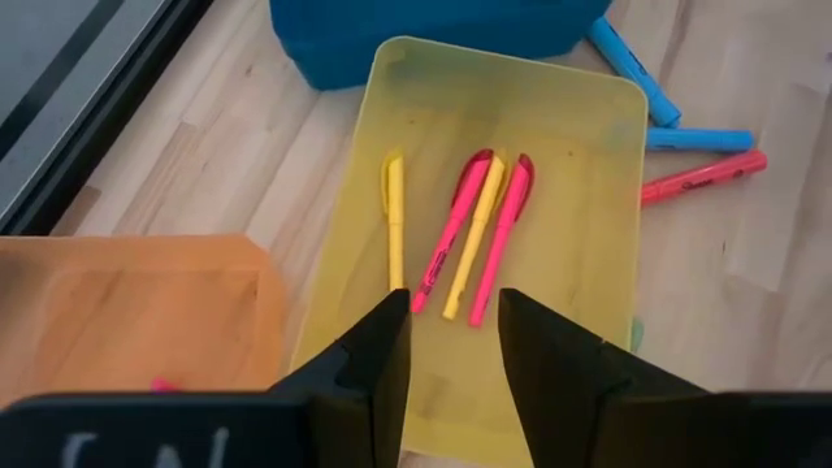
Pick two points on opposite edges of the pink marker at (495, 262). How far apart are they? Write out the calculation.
Real size ~ 13.6 cm
Endpoints: (476, 326), (528, 157)
Apparent size = sqrt((528 - 476)**2 + (326 - 157)**2) = 177 px
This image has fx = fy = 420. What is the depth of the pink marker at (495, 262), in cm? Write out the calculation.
Depth = focal length * real size / apparent size = 420 * 13.6 / 177 = 32.3 cm
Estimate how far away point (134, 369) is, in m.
0.29
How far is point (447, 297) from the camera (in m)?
0.31
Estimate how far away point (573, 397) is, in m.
0.07
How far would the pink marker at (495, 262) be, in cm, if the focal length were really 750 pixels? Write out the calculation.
Depth = focal length * real size / apparent size = 750 * 13.6 / 177 = 57.6 cm
